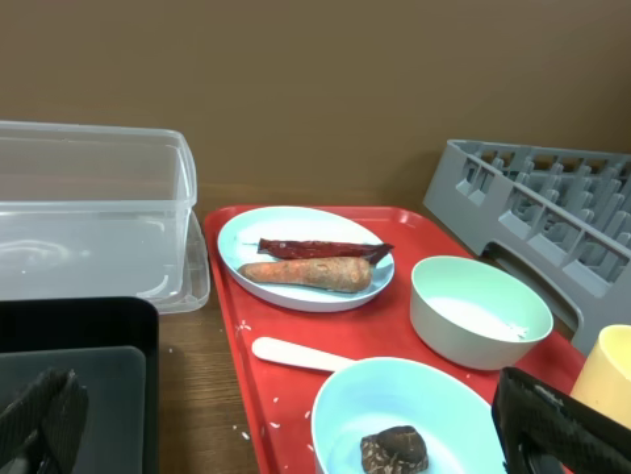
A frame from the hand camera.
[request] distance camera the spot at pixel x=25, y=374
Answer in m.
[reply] That's 0.277 m.
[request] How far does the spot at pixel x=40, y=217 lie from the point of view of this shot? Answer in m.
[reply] That's 0.287 m.
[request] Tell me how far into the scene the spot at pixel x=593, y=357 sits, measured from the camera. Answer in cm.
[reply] That's 28.1 cm.
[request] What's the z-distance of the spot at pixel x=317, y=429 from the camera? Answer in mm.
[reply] 239 mm or so.
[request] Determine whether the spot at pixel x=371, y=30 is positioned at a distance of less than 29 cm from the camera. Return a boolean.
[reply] False
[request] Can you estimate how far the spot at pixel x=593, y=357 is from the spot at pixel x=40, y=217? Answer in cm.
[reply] About 38.1 cm.
